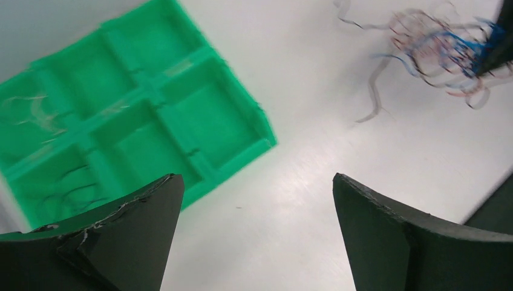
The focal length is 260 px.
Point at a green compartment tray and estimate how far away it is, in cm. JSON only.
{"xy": [130, 109], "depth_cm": 39.7}
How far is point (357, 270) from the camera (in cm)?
11.3
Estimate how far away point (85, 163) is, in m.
0.447
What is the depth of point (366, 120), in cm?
47.5
